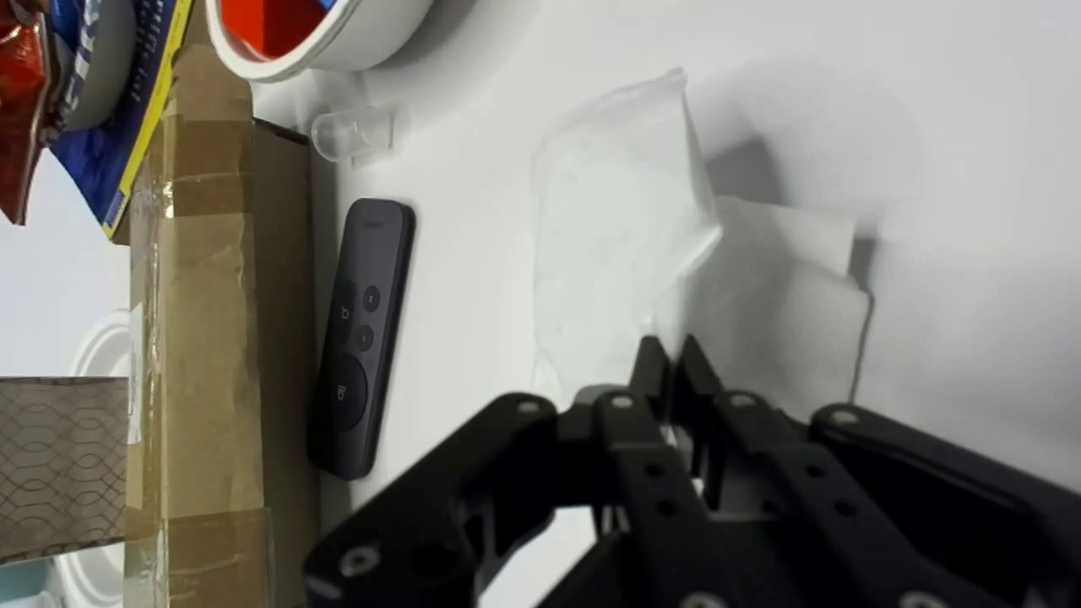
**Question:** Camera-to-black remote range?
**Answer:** Approx. 30.5 cm

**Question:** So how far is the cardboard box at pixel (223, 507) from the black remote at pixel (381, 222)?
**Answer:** Approx. 14.7 cm

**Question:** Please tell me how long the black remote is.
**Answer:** Approx. 13.9 cm

